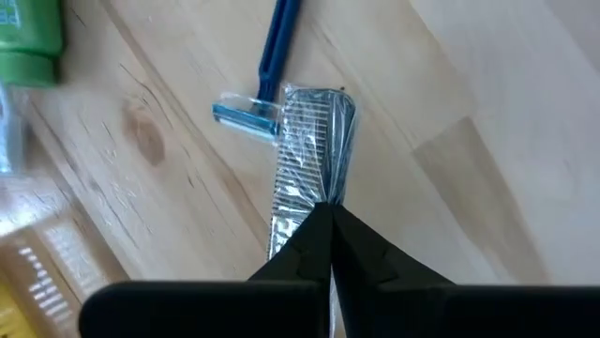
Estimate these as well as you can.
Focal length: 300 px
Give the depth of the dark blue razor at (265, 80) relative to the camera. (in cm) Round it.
about 14 cm

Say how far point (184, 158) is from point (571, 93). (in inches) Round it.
about 7 in

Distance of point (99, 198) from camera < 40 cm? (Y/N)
Y

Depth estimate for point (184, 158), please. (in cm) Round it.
about 17 cm

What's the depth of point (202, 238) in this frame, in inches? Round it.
about 7 in

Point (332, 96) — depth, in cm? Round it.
about 12 cm

